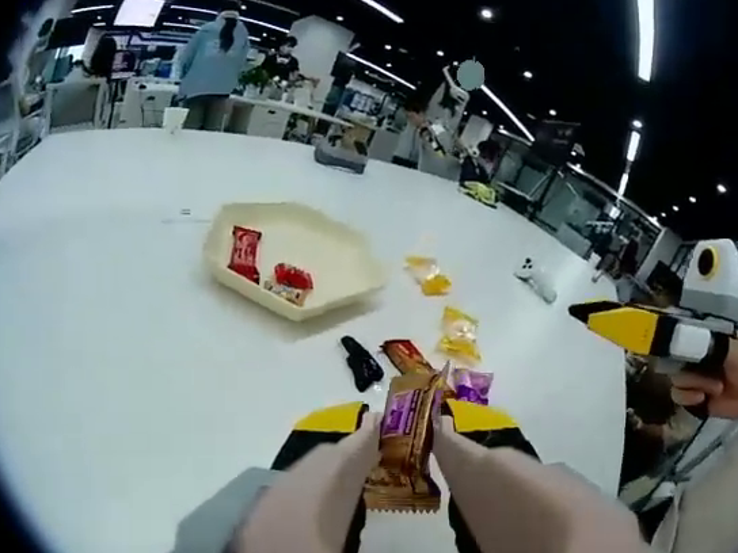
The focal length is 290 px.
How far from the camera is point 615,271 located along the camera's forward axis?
10.369ft

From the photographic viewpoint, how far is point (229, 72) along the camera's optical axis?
1.395m

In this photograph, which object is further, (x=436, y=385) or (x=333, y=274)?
(x=333, y=274)

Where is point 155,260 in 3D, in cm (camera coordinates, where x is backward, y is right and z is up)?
(-23.9, -22.6, 1.5)

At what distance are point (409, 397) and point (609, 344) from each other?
2.174 ft

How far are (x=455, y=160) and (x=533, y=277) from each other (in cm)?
125.5

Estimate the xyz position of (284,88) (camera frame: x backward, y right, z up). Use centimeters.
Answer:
(-304.4, -117.5, 242.1)

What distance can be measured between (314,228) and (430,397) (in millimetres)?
317

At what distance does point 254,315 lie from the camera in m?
0.244

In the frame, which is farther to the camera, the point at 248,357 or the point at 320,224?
the point at 320,224

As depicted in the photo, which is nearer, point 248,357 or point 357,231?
point 248,357

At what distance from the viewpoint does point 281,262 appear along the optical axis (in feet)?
1.040

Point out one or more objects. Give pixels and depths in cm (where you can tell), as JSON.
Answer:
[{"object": "yellow packet", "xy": [460, 332], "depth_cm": 30.4}, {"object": "purple packet", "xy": [471, 384], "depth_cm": 23.9}, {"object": "white desk", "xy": [105, 342]}, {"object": "brown-wrapped snack bar", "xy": [407, 439], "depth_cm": 9.8}, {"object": "cream hexagonal tray", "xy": [342, 254], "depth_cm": 37.9}]

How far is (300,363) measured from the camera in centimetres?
22.1

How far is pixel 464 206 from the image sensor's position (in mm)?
1048

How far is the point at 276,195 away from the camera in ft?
1.570

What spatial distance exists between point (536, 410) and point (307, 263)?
31.5 centimetres

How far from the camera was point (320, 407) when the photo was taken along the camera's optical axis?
0.194m
